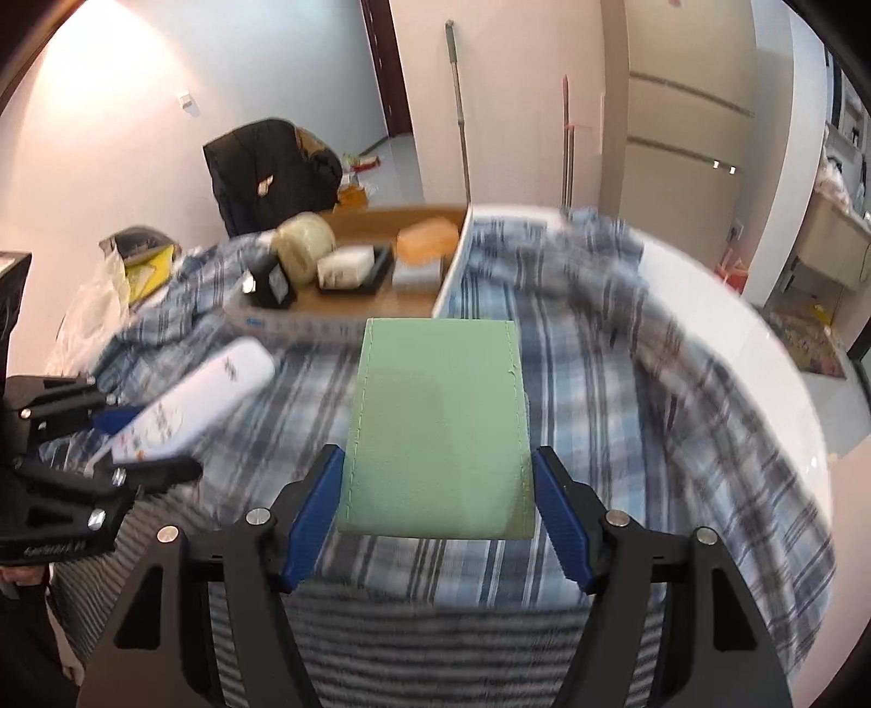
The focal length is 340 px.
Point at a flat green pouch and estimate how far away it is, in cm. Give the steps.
Pixel: (439, 422)
Edges: (349, 429), (528, 429)
Span in the image = 528 - 349 = 179 px
Actual span ≈ 6.8 cm
Depth = focal length * actual span / span in the image = 340 * 6.8 / 179 = 12.9 cm
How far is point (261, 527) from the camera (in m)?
0.068
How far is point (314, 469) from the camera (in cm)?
9.8
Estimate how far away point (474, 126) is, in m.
1.285
